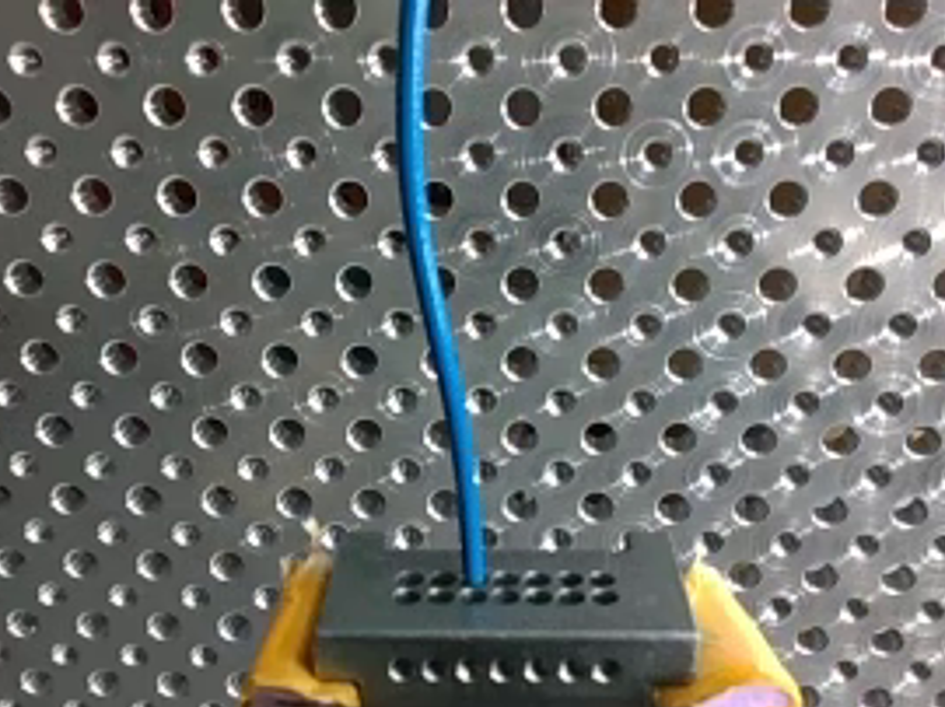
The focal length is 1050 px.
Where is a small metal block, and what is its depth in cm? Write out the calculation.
Pixel: (572, 635)
Endpoints: (320, 623), (694, 623)
Apparent span = 694 - 320 = 374 px
Real span ≈ 4.0 cm
Depth = focal length × real span / apparent span = 1050 × 4.0 / 374 = 11.2 cm
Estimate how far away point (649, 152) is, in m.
0.240
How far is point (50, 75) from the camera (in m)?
0.236
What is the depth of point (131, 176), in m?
0.244
